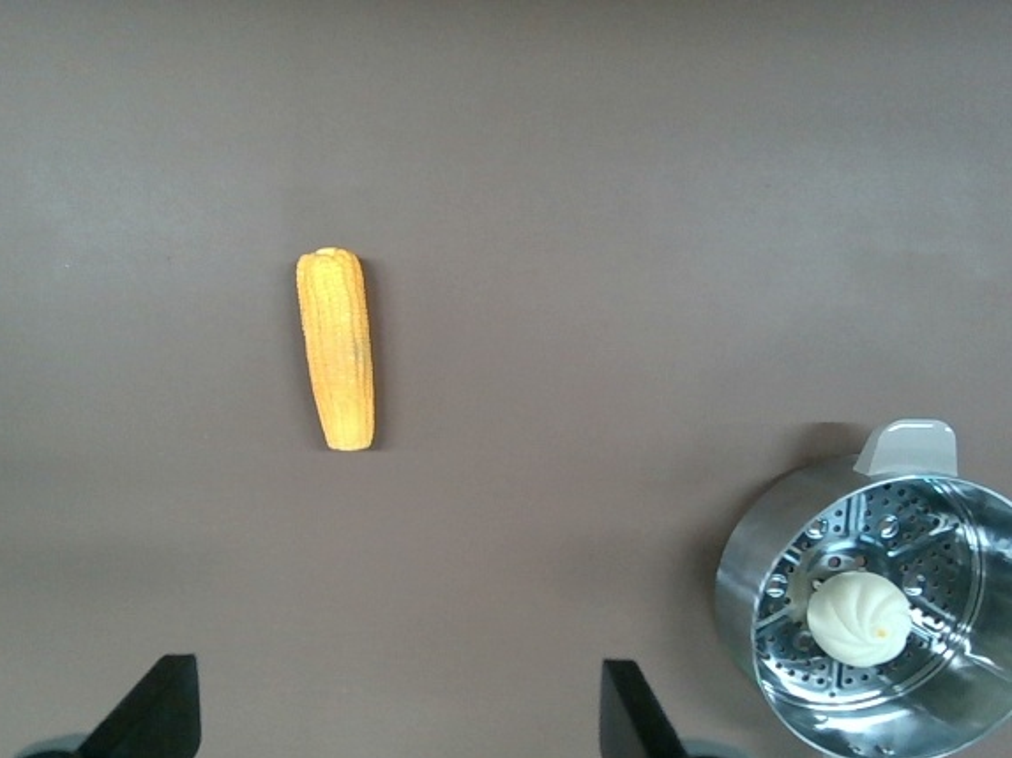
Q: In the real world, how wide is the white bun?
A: 7.9 cm.
